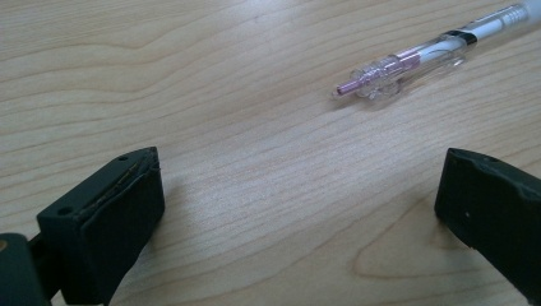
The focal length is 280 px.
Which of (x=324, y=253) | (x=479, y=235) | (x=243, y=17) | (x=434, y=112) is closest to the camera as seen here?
(x=479, y=235)

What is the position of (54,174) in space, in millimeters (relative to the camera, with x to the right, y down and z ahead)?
(-80, 8, 102)

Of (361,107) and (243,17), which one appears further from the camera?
(243,17)

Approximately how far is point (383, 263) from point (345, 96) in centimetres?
6.5

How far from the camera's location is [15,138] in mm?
108

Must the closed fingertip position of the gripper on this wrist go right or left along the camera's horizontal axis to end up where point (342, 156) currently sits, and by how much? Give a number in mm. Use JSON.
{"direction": "right", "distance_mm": 17}

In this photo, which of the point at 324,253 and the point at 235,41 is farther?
the point at 235,41

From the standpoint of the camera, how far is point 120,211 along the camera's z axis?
65 mm

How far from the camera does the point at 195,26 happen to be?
132 mm

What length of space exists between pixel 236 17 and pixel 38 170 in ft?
0.35

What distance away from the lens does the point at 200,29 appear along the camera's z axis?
0.13 m

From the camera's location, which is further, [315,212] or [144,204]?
[315,212]

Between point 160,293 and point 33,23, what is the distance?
0.14 metres

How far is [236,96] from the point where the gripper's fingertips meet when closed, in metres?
0.04

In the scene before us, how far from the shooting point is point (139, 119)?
111mm

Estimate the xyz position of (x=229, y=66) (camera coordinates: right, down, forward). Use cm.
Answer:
(-1.8, -3.8, 12.1)

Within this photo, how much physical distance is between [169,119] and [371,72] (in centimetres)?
8.2

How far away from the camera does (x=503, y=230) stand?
2.40 inches

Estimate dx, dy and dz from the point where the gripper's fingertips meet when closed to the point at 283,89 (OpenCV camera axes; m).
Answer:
(-0.004, -0.034, 0.003)

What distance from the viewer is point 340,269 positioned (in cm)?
8.7

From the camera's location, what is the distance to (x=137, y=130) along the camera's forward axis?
10.9 centimetres

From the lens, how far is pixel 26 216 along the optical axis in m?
0.10

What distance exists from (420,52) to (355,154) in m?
0.05

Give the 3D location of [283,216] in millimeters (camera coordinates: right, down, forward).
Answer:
(5, 22, 95)

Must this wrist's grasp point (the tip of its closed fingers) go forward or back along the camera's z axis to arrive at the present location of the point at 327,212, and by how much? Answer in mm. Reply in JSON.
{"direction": "back", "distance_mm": 18}

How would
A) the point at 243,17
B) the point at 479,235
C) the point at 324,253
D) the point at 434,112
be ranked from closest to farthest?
the point at 479,235, the point at 324,253, the point at 434,112, the point at 243,17

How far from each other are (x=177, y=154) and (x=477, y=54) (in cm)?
13.7
